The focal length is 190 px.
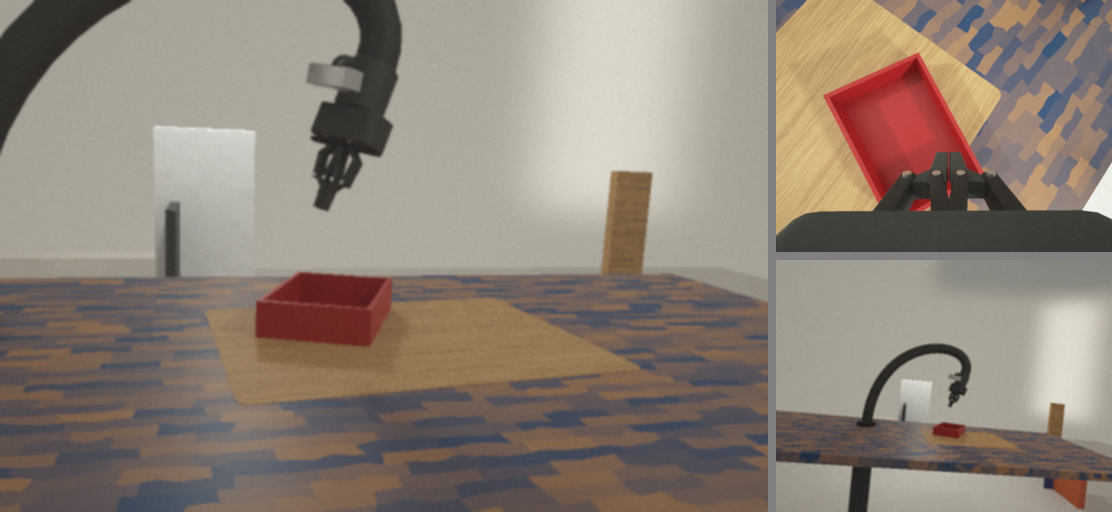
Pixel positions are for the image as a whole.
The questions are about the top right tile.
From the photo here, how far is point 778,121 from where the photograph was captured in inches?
9.11

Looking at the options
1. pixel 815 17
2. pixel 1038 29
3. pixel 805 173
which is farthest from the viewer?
pixel 1038 29

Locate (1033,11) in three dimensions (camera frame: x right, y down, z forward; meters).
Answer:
(0.140, -0.179, 0.292)

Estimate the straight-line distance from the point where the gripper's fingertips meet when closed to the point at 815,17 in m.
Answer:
0.272

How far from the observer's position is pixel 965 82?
0.266 m

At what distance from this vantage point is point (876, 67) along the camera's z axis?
253 millimetres

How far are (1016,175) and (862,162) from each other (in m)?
0.200

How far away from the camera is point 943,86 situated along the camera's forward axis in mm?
261

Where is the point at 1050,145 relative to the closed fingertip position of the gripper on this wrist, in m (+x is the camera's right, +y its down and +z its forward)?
(0.152, 0.005, 0.142)

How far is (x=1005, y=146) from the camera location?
264 mm

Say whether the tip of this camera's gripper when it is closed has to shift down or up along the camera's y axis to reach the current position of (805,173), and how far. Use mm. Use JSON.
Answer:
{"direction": "down", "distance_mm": 36}

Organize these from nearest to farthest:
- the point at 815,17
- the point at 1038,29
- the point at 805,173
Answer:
the point at 805,173 → the point at 815,17 → the point at 1038,29

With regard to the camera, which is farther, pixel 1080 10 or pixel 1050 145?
pixel 1080 10

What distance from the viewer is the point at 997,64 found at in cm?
27.5

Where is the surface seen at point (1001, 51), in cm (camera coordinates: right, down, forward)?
(8.5, -11.1, 27.8)

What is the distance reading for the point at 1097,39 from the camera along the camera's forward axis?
0.988ft

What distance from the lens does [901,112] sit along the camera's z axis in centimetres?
24.8

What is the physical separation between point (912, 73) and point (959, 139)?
0.366 ft

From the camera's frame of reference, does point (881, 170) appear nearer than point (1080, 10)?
Yes

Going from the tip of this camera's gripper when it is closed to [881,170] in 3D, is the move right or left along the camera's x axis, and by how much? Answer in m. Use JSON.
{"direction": "left", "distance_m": 0.082}

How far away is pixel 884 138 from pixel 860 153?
3.9cm

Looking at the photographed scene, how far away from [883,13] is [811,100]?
0.152 m

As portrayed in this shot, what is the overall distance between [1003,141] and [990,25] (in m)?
0.174

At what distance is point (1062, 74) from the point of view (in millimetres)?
287

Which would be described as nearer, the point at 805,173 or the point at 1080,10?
the point at 805,173

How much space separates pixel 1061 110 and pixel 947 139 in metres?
0.180

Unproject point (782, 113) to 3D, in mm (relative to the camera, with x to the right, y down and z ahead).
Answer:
(-202, -16, 233)
